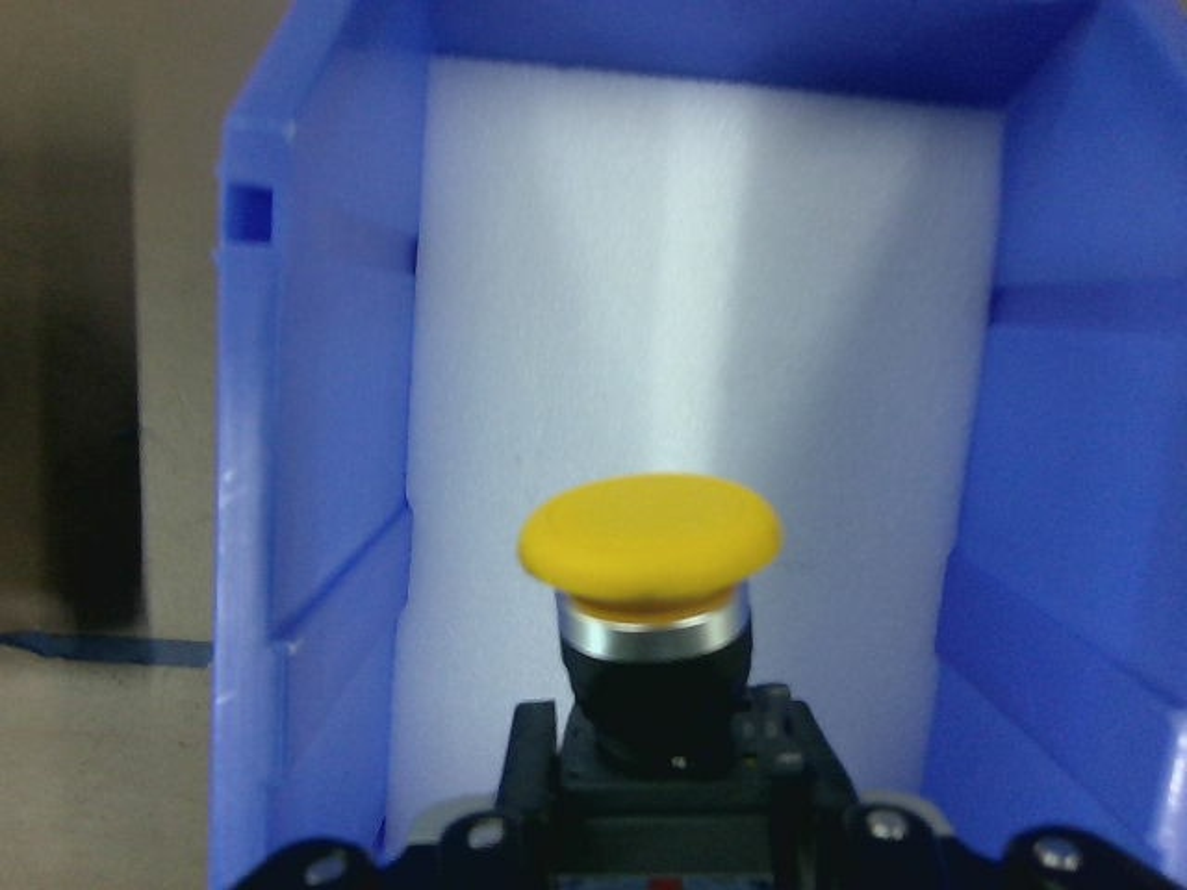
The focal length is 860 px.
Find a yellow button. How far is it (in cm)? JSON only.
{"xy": [661, 542], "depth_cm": 13.4}
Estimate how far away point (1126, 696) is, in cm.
19.1
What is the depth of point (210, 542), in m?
0.31
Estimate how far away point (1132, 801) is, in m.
0.19
